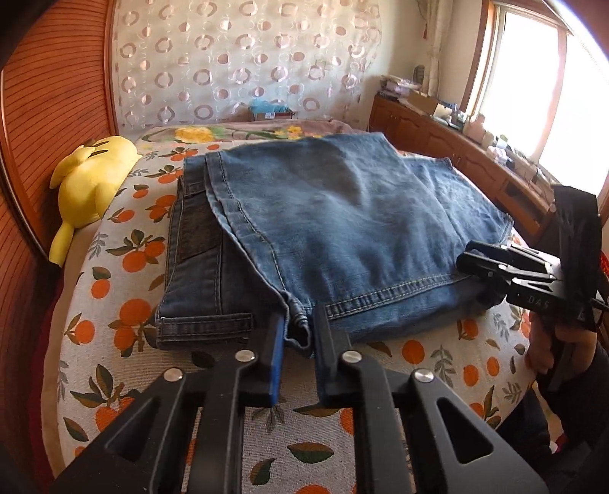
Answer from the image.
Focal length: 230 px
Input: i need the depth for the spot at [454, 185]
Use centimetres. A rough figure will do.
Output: 38
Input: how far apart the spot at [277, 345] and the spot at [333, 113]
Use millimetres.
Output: 2288
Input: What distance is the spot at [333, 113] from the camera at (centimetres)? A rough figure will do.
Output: 189
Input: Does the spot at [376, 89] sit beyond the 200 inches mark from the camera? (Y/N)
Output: N
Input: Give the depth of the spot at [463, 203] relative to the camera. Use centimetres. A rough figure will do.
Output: 34
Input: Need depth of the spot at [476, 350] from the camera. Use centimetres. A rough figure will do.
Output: 15
